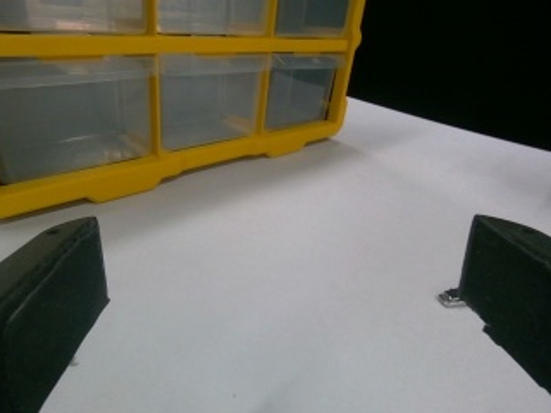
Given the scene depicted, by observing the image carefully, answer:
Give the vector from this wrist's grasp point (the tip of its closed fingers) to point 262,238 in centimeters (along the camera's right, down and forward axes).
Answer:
(-1.0, 1.6, 15.3)

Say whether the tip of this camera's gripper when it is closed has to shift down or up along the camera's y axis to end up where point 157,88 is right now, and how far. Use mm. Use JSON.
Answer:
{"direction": "up", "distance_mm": 98}

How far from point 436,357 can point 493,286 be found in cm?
13.7

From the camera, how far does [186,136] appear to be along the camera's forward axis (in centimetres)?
32.9

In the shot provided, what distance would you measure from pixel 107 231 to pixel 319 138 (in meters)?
0.285

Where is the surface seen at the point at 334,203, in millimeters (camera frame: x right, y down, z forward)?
(51, -2, 329)

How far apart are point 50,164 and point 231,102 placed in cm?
16.9

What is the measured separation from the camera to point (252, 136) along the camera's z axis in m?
0.385

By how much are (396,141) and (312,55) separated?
0.607ft

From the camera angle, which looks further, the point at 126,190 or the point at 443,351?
the point at 126,190

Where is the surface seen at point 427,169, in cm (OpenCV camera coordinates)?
(17.0, -4.2, 43.4)

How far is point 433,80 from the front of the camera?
2.740 ft

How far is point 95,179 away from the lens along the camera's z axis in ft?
0.869

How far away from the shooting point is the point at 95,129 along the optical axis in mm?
266

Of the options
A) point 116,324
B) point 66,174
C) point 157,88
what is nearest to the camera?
point 116,324

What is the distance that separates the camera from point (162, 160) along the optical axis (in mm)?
305

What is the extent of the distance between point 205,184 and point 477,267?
269mm

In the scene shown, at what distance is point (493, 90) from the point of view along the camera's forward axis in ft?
2.529

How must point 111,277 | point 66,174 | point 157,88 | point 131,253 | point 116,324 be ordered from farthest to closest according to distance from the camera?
point 157,88 > point 66,174 > point 131,253 > point 111,277 > point 116,324

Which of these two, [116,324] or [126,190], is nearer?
[116,324]

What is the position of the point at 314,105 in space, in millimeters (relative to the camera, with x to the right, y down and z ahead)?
(45, -119, 446)

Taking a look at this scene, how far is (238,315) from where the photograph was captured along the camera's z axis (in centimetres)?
19.7

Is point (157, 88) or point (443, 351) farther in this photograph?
point (157, 88)

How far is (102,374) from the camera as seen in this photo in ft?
0.506

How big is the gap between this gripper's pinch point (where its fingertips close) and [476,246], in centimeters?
5.2

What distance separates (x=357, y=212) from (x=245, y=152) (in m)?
0.129

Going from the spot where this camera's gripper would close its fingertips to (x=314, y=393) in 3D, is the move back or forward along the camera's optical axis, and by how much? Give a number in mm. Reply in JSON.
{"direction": "forward", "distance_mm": 51}
